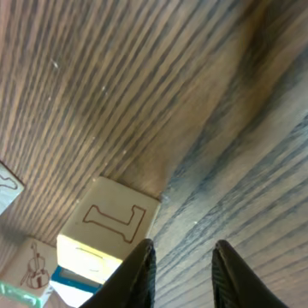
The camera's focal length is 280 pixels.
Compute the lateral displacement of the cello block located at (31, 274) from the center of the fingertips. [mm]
It comes to 95 mm to the left.

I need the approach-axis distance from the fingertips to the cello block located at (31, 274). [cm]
That'd be 5.4 cm.

